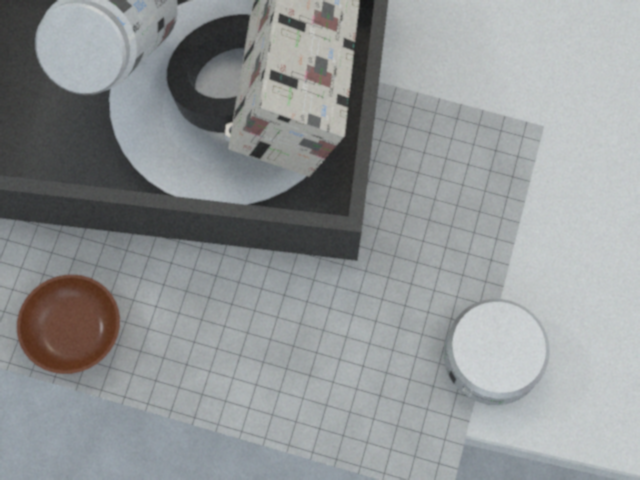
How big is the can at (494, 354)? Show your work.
Real size ~ 8.7 cm
Opposite edges: (472, 399), (519, 305)
Size in pixels = sqrt((519 - 472)**2 + (399 - 305)**2) = 105 px
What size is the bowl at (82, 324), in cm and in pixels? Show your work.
Real size ~ 8.5 cm
Opposite edges: (17, 324), (119, 324)
Size in pixels = 119 - 17 = 102 px
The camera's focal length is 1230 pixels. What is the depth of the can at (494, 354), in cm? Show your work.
Depth = focal length * real size / size in pixels = 1230 * 8.7 / 105 = 101.9 cm
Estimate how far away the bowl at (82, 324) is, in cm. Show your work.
Depth = focal length * real size / size in pixels = 1230 * 8.5 / 102 = 102.5 cm
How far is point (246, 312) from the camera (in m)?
1.054
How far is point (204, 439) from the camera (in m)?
1.808
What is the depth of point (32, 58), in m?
1.127
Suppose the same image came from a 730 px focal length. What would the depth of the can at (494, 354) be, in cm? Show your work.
Depth = focal length * real size / size in pixels = 730 * 8.7 / 105 = 60.5 cm
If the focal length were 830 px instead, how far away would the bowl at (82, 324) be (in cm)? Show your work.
Depth = focal length * real size / size in pixels = 830 * 8.5 / 102 = 69.2 cm
